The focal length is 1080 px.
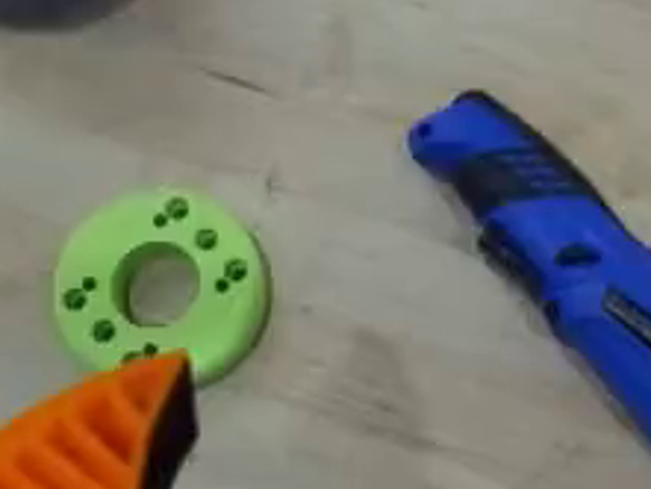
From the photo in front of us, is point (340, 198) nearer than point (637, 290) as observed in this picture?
No

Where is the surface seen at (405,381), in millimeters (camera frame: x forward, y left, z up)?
(465, -35, -60)

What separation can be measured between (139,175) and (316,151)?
0.268 feet

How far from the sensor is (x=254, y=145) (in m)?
0.506

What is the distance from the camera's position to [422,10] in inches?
20.36

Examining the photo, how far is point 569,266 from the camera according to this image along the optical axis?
433 millimetres

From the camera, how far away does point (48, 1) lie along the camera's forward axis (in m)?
0.519

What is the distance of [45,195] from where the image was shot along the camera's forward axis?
51.0 cm

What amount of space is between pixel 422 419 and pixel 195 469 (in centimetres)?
10.0

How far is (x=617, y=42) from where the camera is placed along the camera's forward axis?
50.1cm

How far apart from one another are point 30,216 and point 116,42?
0.093m

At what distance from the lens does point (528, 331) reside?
46.5 centimetres

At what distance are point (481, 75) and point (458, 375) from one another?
143mm

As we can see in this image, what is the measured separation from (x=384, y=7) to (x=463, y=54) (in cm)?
4.5

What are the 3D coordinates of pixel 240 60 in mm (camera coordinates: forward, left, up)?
(520, 39, 86)

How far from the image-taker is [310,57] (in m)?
0.516

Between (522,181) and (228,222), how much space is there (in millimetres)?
128

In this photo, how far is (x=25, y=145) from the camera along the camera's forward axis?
1.701ft

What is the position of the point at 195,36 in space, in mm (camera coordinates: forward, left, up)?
(526, 60, 98)
